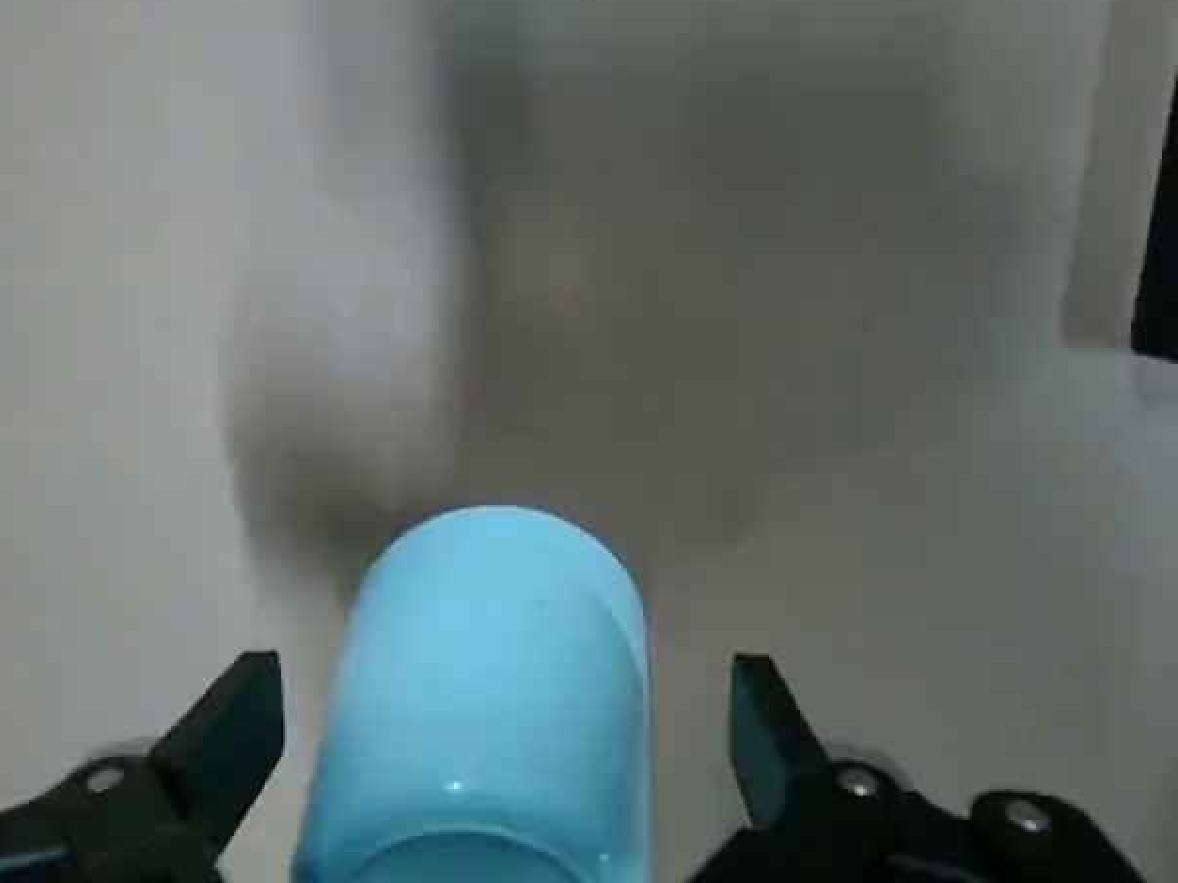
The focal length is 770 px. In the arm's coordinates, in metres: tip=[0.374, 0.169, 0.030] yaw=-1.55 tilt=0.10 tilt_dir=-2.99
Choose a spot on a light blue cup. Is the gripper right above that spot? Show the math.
Light blue cup: at (478, 697)
Where the gripper would land: (511, 669)
Gap right in the image ~ -0.004 m
Gap up in the image ~ 0.012 m (as if seen from straight overhead; perspective puts the point's pixel below the landing spot)
Image right, in the arm's axes = (cos(yaw), sin(yaw)) = (cos(-1.55), sin(-1.55)) = (0.021, -1.000)
Image up, in the arm's axes = (-sin(yaw), cos(yaw)) = (1.000, 0.021)
Move = gap right * image right + gap up * image up = -0.004 * (0.021, -1.000) + 0.012 * (1.000, 0.021) = (0.012, 0.004) m
Target = tip + move = (0.374, 0.169) + (0.012, 0.004) = (0.386, 0.173) m
Length of the move = sqrt(0.012**2 + 0.004**2) = 0.013 m
Lined up (within 0.02 m)? 0.013 < 0.02, so yes
